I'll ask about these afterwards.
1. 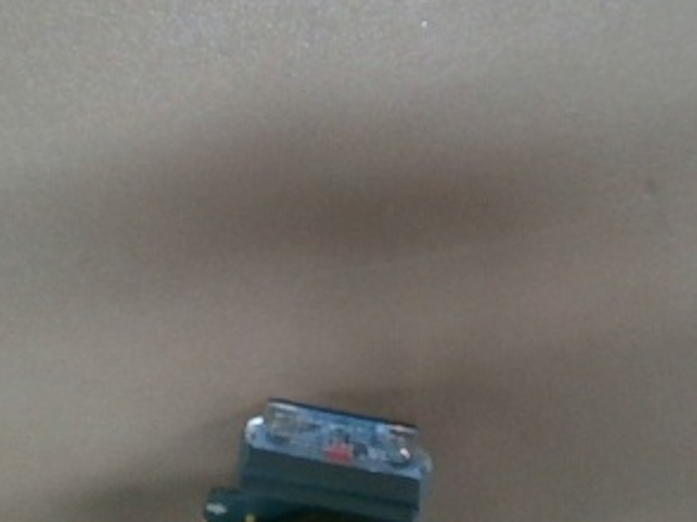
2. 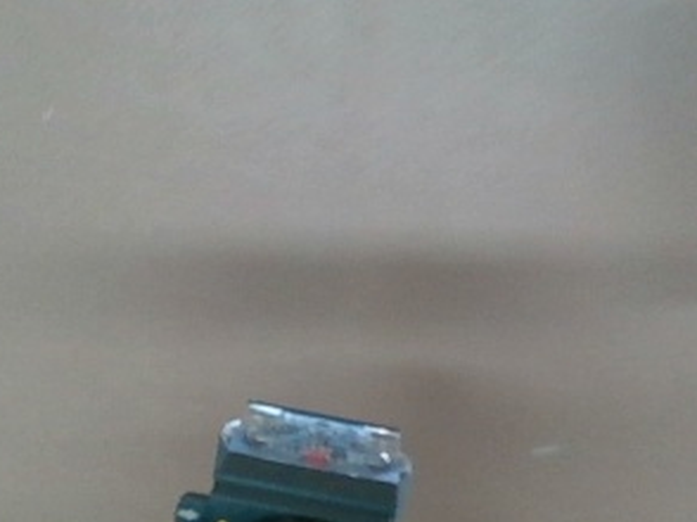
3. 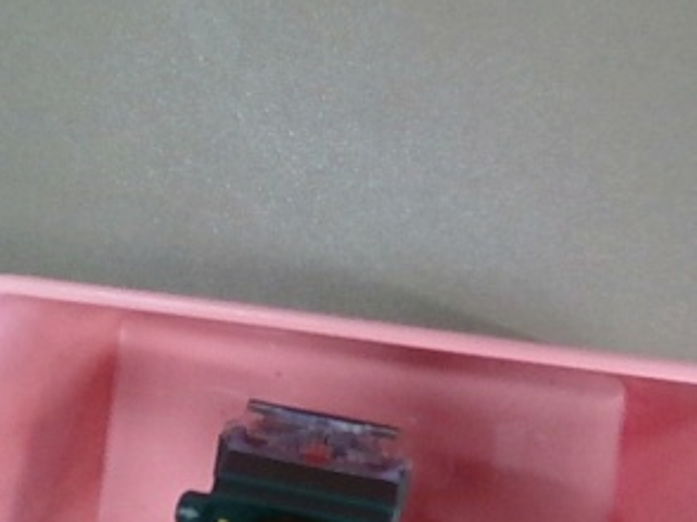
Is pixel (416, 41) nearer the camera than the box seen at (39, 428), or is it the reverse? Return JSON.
{"result": "box seen at (39, 428)"}
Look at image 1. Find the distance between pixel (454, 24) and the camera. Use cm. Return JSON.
{"result_cm": 17.6}
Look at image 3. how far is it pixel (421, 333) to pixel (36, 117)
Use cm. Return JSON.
{"result_cm": 12.6}
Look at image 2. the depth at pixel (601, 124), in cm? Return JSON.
{"result_cm": 33.7}
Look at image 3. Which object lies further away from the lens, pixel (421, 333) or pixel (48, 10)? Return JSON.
{"result": "pixel (48, 10)"}
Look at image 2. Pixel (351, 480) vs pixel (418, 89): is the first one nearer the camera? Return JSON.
{"result": true}
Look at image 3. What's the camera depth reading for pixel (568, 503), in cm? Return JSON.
{"result_cm": 22.4}
